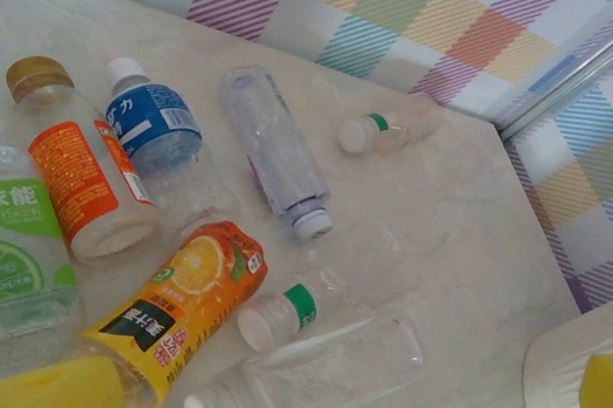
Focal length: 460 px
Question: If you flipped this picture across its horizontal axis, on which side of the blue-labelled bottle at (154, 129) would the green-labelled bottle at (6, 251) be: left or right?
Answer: Left

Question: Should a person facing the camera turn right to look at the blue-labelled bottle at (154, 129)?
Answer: Yes

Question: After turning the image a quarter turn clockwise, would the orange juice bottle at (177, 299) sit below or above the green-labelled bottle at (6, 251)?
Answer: Below

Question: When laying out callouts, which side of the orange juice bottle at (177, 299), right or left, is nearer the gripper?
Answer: Right

